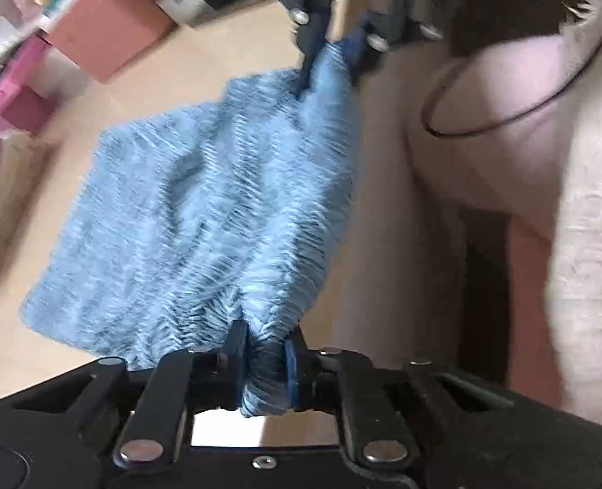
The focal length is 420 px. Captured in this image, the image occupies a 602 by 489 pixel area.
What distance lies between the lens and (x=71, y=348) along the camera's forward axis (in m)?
0.266

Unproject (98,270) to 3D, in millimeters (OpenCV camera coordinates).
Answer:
(-143, 20, 268)

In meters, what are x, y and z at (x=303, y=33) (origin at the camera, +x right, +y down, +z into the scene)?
(0.003, -0.108, 0.194)

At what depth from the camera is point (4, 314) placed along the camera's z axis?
0.381m

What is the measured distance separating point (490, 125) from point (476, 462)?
33.5 cm

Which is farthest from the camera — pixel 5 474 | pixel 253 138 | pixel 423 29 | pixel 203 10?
pixel 203 10

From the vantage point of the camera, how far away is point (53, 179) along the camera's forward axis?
48.4 cm

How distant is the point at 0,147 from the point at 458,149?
0.604 meters

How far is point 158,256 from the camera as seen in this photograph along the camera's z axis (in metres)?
0.238

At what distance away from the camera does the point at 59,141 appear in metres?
0.559

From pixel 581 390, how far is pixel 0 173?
664 mm

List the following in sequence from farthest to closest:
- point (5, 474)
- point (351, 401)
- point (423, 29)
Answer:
point (423, 29) > point (351, 401) > point (5, 474)

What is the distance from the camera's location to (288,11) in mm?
192

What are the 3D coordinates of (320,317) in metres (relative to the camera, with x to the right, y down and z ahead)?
(0.009, 0.034, 0.195)

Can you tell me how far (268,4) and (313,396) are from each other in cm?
38.1

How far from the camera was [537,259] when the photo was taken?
30.2 centimetres

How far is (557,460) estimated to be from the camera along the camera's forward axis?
0.050m

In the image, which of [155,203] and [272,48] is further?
[272,48]

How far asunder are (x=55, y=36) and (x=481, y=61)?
568 mm

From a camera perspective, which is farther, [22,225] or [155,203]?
[22,225]

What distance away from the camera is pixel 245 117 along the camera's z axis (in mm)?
243

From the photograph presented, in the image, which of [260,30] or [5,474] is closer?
[5,474]

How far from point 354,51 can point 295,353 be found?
0.492 ft
